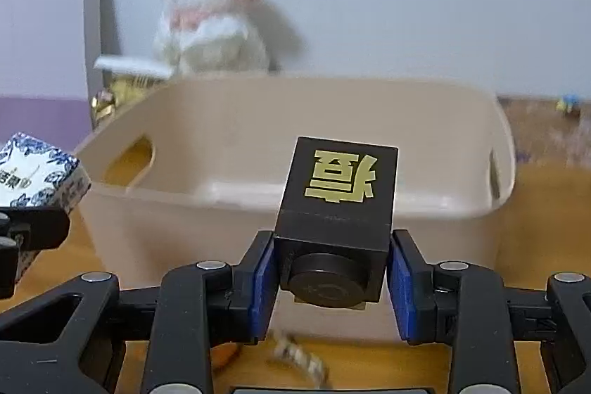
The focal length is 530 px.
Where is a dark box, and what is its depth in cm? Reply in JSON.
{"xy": [338, 221], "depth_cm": 13.0}
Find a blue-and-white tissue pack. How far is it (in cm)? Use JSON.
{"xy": [24, 179], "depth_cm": 20.5}
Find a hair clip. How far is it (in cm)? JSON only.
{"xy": [299, 358], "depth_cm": 31.1}
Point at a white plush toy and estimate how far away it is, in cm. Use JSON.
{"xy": [211, 17], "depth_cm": 64.9}
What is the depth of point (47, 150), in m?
0.217
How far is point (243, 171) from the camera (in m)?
0.506
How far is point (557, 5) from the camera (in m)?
0.649
